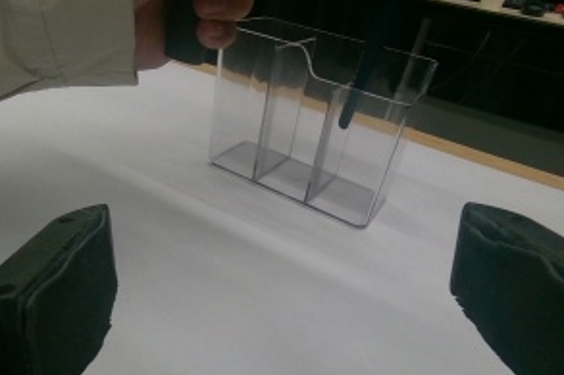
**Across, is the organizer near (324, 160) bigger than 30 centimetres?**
Nope.

